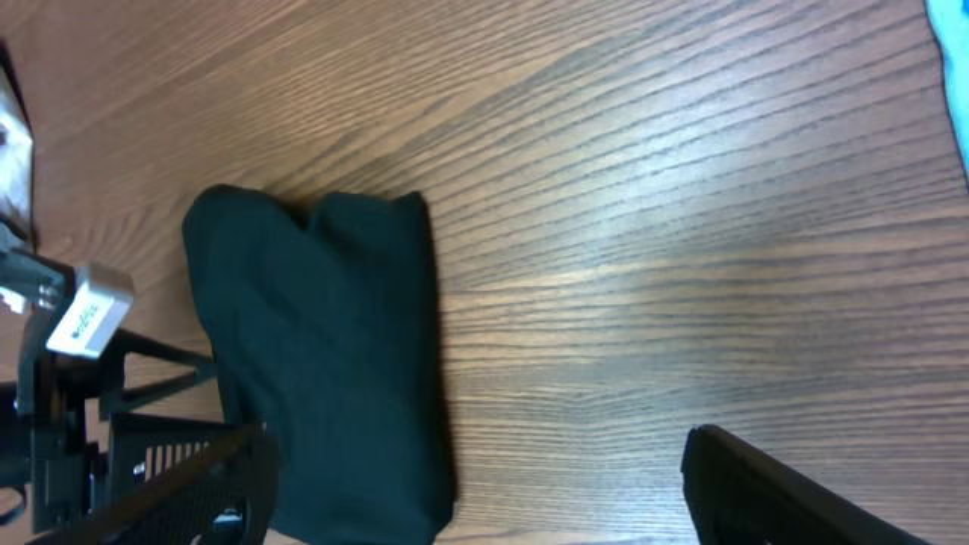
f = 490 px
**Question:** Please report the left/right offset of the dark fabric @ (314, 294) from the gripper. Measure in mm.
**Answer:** Left: 116 millimetres

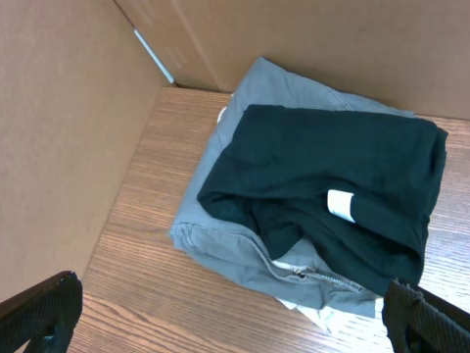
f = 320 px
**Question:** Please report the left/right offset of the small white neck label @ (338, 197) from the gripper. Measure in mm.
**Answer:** Right: 107 millimetres

